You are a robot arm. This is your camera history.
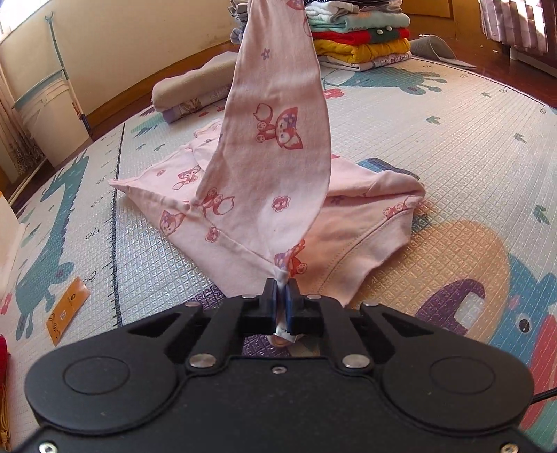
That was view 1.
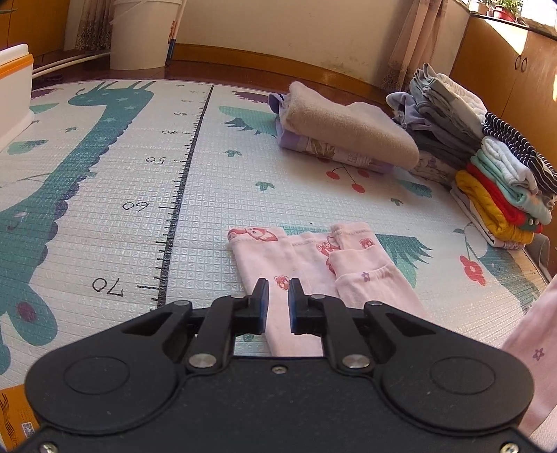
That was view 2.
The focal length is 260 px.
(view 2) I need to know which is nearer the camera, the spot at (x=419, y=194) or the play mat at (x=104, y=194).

the play mat at (x=104, y=194)

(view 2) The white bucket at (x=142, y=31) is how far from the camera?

751 mm

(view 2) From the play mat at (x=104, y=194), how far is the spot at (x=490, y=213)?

648 mm

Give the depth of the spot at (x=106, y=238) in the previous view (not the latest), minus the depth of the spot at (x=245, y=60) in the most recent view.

-916 mm

